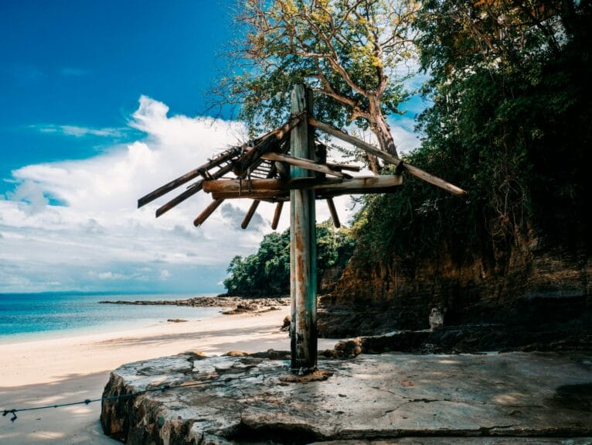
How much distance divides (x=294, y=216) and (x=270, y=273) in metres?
44.2

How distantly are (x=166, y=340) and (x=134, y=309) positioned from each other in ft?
157

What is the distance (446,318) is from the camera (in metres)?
10.2

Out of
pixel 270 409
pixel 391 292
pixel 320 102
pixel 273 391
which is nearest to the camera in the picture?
pixel 270 409

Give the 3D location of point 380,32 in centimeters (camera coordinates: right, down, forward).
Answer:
(319, -716, 1463)

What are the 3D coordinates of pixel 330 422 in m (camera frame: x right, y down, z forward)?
(0.26, 1.54, 2.98)

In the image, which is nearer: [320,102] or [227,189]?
[227,189]

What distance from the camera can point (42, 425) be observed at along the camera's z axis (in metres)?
4.70

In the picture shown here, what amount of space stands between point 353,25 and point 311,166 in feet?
40.3

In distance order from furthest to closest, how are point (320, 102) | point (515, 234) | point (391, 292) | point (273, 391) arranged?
point (320, 102) → point (391, 292) → point (515, 234) → point (273, 391)

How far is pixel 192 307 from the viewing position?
5509cm

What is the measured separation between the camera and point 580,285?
25.2ft

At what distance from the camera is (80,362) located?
32.9 feet

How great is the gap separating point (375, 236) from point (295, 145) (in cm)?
797

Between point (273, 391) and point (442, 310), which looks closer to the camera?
point (273, 391)

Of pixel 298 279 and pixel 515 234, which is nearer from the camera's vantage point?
pixel 298 279

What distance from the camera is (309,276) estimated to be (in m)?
4.50

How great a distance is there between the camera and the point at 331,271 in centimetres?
3891

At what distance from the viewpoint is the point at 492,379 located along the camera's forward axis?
4320 millimetres

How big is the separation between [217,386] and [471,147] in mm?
8001

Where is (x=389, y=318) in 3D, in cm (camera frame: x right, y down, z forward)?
(281, 287, 1162)

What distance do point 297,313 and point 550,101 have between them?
6.47m

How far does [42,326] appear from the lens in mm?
30703
